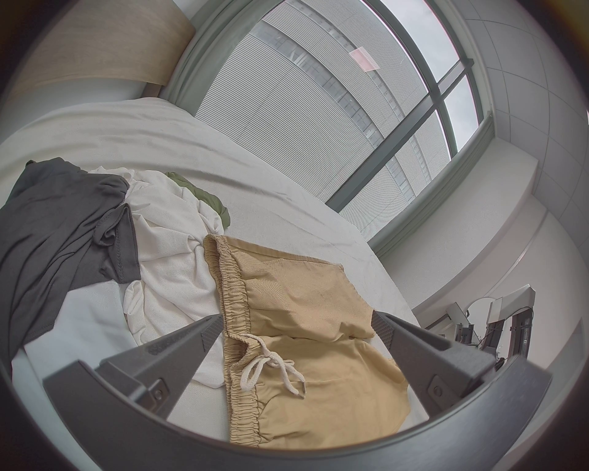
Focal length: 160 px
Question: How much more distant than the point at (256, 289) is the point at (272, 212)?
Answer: 30.7 cm

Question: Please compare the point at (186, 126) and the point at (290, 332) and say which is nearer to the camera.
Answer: the point at (290, 332)

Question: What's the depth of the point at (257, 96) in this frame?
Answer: 82.5 cm

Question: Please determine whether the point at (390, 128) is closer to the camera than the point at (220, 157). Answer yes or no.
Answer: no

